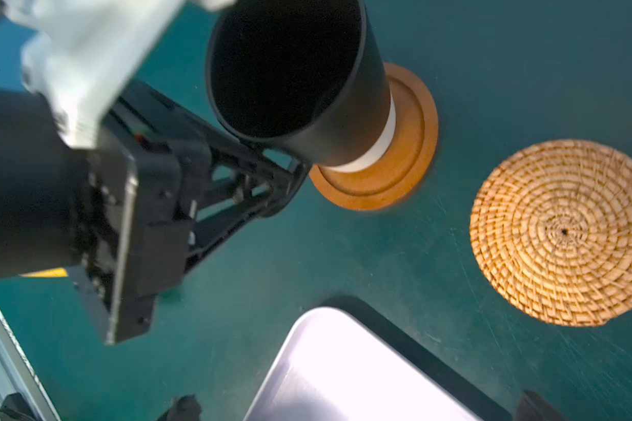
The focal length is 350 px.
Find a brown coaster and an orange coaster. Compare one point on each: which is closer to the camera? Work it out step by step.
Brown coaster: at (405, 162), depth ≈ 25.4 cm
Orange coaster: at (572, 233), depth ≈ 21.2 cm
Compare the depths: 21.2 < 25.4
Answer: orange coaster
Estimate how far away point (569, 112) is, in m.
0.223
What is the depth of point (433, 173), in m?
0.252
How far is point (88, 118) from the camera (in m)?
0.096
